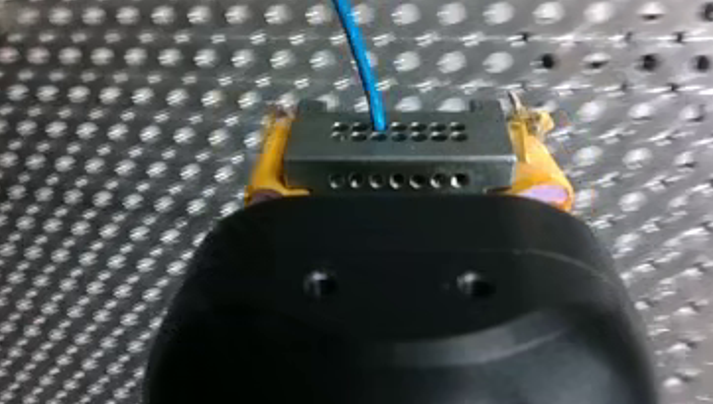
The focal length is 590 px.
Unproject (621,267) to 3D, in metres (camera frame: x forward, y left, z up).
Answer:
(0.274, -0.125, -0.031)

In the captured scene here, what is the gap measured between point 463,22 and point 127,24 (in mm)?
168

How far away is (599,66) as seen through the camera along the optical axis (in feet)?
0.805

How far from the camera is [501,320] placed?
7.3cm

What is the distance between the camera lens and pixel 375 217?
0.092 metres

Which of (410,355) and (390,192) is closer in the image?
(410,355)

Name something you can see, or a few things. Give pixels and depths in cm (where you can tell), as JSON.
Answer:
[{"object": "blue cable", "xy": [357, 46]}, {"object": "connector", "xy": [394, 140], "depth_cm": 12.5}, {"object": "perforated counter", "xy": [109, 209], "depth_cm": 34.8}]

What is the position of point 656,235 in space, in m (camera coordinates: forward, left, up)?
(0.263, -0.136, -0.015)

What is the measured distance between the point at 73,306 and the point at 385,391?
1.217 feet

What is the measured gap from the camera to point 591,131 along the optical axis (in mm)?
256

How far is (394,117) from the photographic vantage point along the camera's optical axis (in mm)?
131

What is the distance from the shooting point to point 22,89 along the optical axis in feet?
1.095

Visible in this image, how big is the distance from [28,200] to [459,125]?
1.056 ft

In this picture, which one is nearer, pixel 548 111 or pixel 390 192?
pixel 390 192

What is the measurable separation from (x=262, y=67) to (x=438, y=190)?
18.9 cm

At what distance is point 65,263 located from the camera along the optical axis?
14.72 inches

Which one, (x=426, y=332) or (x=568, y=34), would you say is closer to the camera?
(x=426, y=332)

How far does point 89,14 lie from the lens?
0.305 meters
